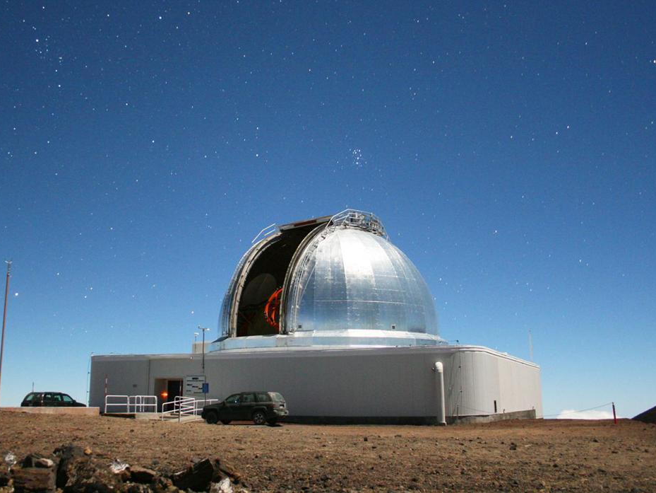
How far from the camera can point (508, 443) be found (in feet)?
53.2

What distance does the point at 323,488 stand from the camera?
407 inches

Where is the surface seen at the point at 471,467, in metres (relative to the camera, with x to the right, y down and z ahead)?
(2.45, 3.79, 11.95)

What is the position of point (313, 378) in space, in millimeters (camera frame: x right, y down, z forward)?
(-564, 4935, 25766)

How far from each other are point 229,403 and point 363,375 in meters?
5.08

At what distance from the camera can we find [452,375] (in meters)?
24.3

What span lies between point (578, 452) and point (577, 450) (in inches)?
16.8

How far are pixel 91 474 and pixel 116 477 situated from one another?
1.22ft

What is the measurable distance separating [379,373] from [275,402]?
13.9ft

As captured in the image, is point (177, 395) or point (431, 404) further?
point (177, 395)

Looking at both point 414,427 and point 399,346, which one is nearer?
point 414,427

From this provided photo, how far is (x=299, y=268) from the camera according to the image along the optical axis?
95.8 feet

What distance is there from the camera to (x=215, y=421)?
23141mm

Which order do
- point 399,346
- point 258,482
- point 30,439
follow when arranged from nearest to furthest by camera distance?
point 258,482
point 30,439
point 399,346

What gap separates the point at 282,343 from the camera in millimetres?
27891

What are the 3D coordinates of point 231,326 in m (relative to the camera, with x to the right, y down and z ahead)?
(-4.42, 3.66, 31.15)

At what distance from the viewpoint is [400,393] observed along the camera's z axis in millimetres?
24592

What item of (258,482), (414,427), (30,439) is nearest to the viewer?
(258,482)

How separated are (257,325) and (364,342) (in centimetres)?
689

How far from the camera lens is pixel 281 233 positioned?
34.3 meters

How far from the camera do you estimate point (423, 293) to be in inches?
1241

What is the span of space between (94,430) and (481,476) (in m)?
9.00

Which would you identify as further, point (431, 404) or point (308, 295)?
point (308, 295)
